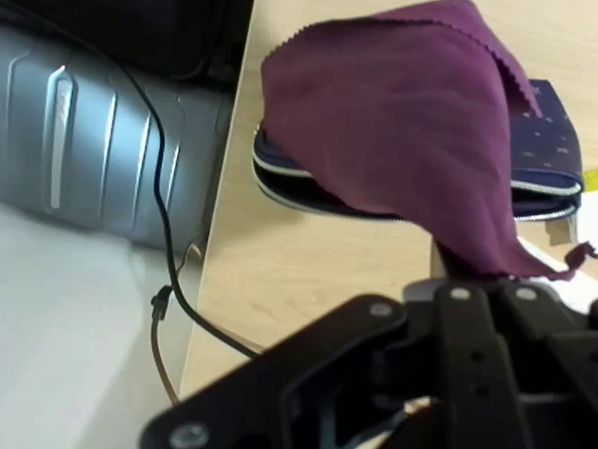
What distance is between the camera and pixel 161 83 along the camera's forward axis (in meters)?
0.980

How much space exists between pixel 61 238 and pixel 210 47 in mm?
497

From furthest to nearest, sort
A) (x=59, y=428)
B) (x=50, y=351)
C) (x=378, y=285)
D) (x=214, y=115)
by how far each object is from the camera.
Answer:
1. (x=214, y=115)
2. (x=50, y=351)
3. (x=59, y=428)
4. (x=378, y=285)

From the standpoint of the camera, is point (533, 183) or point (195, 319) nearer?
point (533, 183)

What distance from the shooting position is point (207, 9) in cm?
88.8

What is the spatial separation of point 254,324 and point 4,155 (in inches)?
30.56

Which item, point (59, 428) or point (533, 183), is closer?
point (533, 183)

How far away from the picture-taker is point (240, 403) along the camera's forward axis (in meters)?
0.095

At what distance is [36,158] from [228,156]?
0.762m

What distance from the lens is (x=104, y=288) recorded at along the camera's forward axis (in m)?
1.066

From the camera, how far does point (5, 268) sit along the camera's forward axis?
3.494ft

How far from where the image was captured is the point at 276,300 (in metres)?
0.475

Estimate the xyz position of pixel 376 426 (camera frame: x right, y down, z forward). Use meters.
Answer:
(0.016, 0.043, 0.120)

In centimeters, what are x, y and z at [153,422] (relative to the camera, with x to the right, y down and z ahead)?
(-2.2, 3.1, 9.2)

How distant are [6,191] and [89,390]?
0.437 m

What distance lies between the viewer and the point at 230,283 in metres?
0.471

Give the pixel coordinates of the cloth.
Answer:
[396,106]

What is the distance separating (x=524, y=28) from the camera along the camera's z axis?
13.56 inches
